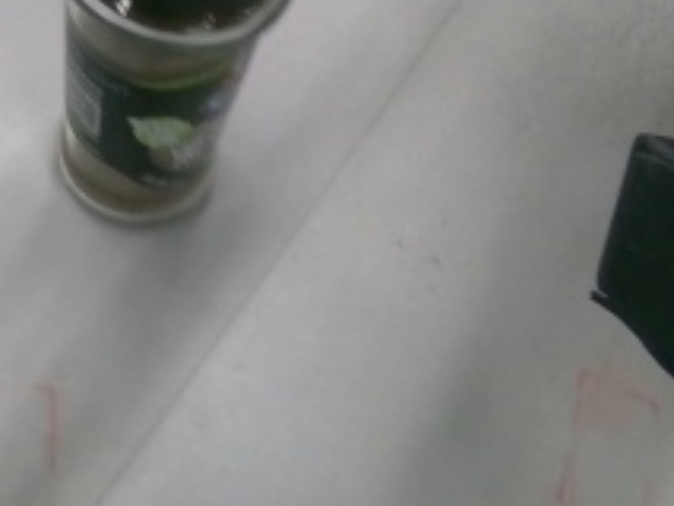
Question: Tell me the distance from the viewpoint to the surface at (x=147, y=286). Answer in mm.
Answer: around 167 millimeters

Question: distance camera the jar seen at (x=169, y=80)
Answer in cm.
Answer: around 11.7 centimeters

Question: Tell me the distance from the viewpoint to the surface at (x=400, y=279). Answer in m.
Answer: around 0.192 meters

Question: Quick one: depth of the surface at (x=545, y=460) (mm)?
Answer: around 188 millimeters

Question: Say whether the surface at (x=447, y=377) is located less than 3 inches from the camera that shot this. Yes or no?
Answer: no

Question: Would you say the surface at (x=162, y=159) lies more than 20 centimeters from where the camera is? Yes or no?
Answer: no

